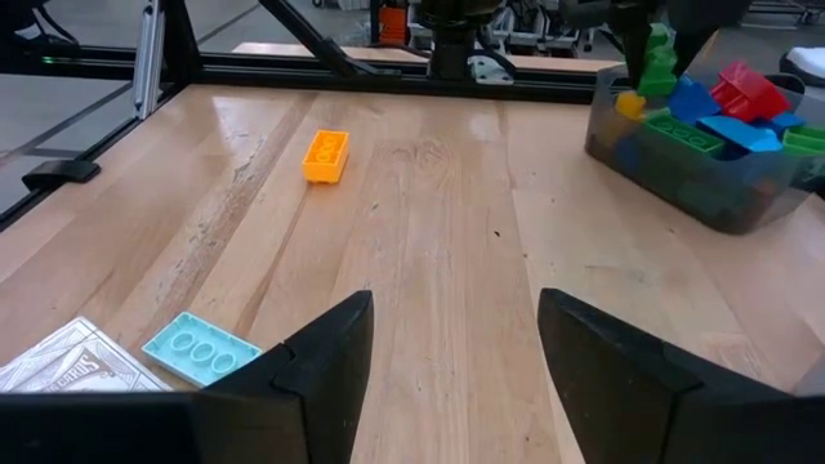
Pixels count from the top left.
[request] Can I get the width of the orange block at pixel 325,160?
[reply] Somewhere near 3.9 cm.
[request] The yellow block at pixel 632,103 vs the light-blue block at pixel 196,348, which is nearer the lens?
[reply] The light-blue block sits closer.
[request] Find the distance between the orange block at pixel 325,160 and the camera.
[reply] I'd say 38.9 cm.
